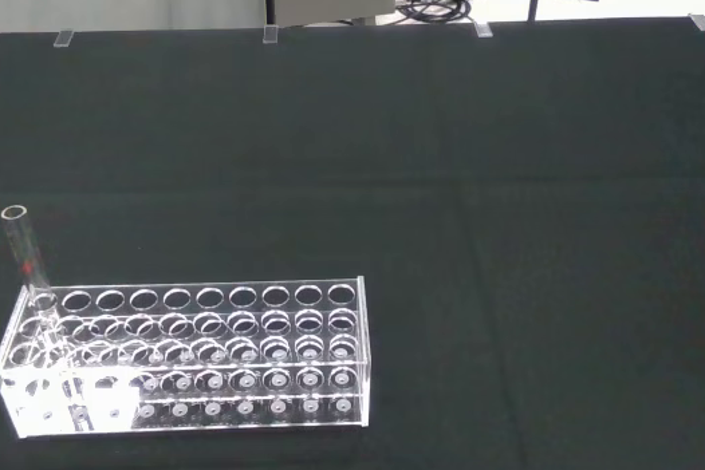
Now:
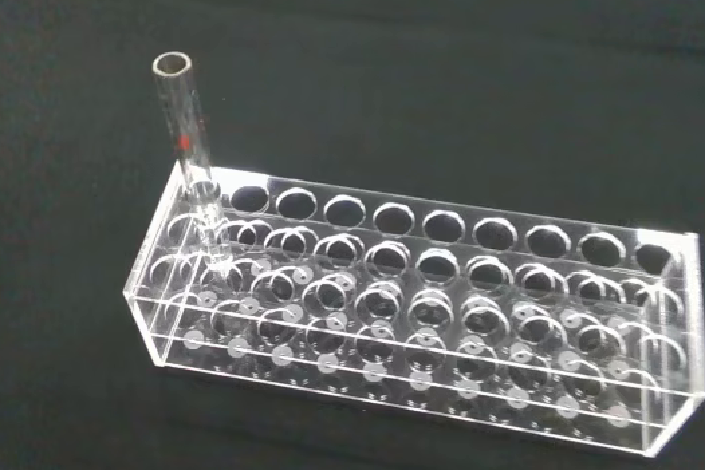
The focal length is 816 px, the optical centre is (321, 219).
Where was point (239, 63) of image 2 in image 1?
[65, 231]
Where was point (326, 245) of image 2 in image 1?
[132, 322]
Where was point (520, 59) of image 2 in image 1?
[267, 201]
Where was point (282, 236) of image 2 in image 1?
[101, 321]
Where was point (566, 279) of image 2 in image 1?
[292, 320]
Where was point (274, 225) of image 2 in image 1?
[95, 315]
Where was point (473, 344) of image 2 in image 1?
[241, 372]
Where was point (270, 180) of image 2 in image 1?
[91, 288]
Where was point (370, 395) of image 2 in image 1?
[178, 424]
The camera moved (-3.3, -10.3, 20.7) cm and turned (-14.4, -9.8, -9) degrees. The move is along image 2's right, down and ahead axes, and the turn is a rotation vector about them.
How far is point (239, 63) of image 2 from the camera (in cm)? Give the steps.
Same point in image 1: (65, 231)
Lens distortion: small
With the camera's turn undone = (65, 231) rotated by (14.4, 9.8, 9) degrees = (223, -4)
Shift in y = -4 - 63 = -67 px
Pixels from centre = -4 - 219 = -223 px
Depth = (focal length · move down - pixels from centre · move ahead) / shift = (816 · (-10.3) - (-223) · 20.7) / (-67) = (-8404.8 - (-4616.1)) / (-67) = -3788.7 / (-67) = 56.5 cm
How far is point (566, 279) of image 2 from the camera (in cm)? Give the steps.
Same point in image 1: (292, 320)
Lens distortion: small
With the camera's turn undone = (292, 320) rotated by (14.4, 9.8, 9) degrees = (433, 119)
Shift in y = 119 - 279 = -160 px
Pixels from centre = 119 - 219 = -100 px
Depth = (focal length · move down - pixels from centre · move ahead) / shift = (816 · (-10.3) - (-100) · 20.7) / (-160) = (-8404.8 - (-2070)) / (-160) = -6334.8 / (-160) = 39.6 cm
